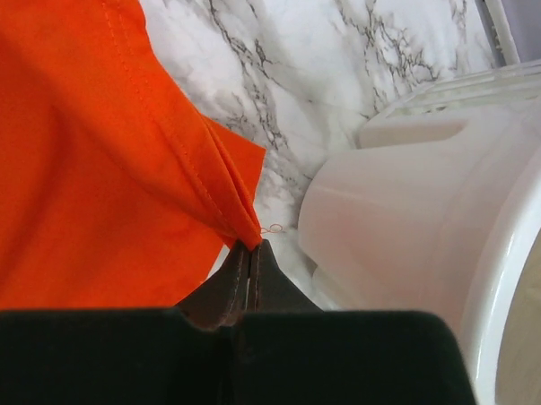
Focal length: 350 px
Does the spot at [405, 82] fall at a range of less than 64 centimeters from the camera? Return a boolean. True
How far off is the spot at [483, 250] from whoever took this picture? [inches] 4.4 inches.
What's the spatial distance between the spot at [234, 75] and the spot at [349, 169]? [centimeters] 9.2 centimeters.
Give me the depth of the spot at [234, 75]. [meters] 0.220 meters.
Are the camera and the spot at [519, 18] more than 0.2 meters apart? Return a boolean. True
